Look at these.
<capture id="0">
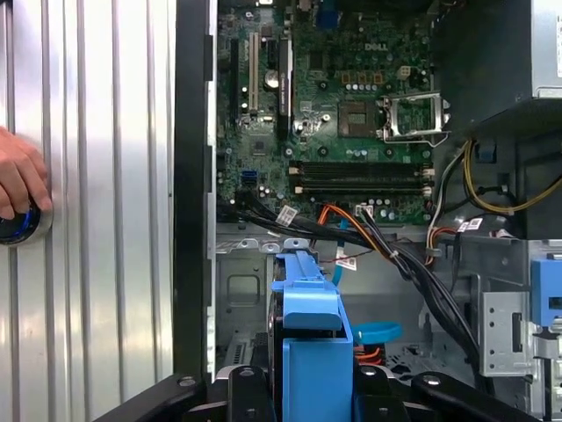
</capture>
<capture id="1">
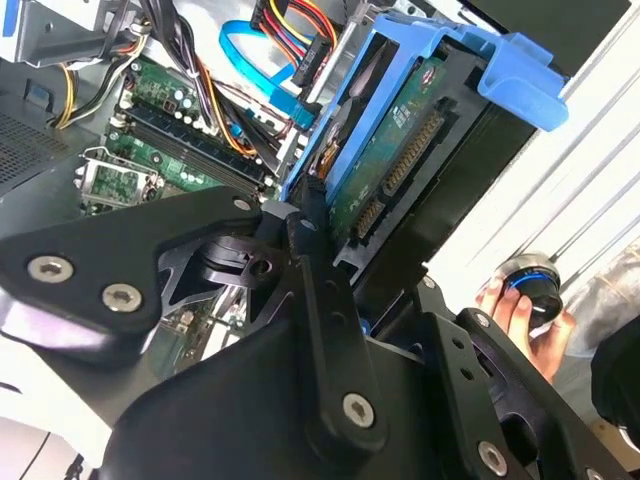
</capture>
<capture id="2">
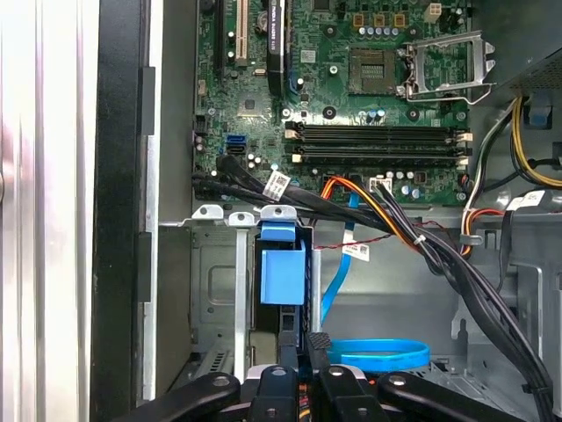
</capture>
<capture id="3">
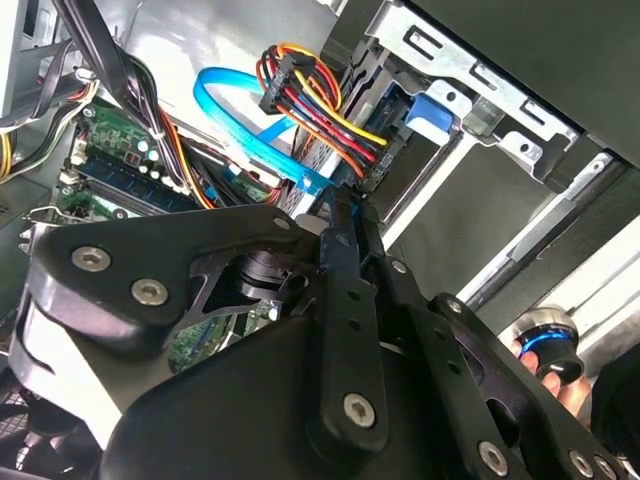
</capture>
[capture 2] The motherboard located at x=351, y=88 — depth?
I'd say 31.4 centimetres.
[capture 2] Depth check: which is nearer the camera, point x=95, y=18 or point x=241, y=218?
Point x=241, y=218 is nearer.
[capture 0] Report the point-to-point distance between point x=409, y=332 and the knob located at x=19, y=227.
Best guess: 45.2 centimetres.
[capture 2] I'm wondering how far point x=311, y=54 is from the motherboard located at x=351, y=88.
It comes to 4.9 centimetres.
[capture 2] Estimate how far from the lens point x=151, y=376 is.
16.0 centimetres or so.
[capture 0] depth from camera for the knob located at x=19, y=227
The depth is 36.8 centimetres.
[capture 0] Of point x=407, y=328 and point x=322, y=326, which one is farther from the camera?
Point x=407, y=328 is deeper.
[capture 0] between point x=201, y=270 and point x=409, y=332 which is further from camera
The more distant is point x=409, y=332.
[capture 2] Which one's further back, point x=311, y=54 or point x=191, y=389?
Point x=311, y=54 is farther.
